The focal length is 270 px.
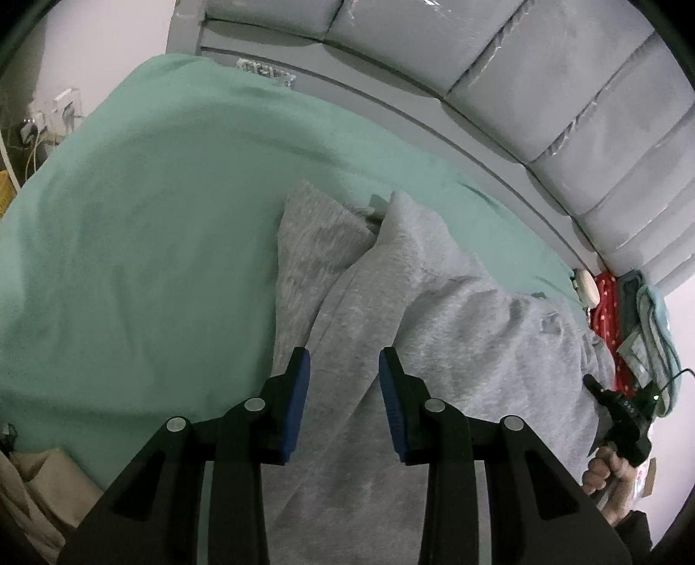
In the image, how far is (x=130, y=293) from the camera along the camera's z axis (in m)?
0.130

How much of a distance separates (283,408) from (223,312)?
0.327 ft

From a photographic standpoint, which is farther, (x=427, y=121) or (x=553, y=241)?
(x=553, y=241)

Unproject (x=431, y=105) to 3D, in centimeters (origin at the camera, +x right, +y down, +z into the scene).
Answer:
(11.6, -24.1, 28.3)

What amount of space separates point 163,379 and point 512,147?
1.546 feet

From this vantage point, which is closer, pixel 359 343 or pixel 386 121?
pixel 359 343

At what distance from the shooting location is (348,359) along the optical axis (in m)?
0.141

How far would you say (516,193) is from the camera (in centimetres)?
36.7

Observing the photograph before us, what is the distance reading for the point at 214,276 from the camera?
0.162 m

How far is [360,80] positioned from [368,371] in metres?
0.339

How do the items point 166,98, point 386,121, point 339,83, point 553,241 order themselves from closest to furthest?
point 166,98 < point 339,83 < point 386,121 < point 553,241

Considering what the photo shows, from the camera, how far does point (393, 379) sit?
0.308ft

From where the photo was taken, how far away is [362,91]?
11.10 inches

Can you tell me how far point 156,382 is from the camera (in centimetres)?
12.0

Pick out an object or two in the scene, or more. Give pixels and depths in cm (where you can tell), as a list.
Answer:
- green bed sheet (143, 226): 14.8 cm
- grey sweatshirt (456, 330)

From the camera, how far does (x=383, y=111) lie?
0.304 meters

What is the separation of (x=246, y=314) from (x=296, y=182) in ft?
0.425

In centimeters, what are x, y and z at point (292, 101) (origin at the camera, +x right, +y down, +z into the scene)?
(-6.5, -22.8, 26.9)
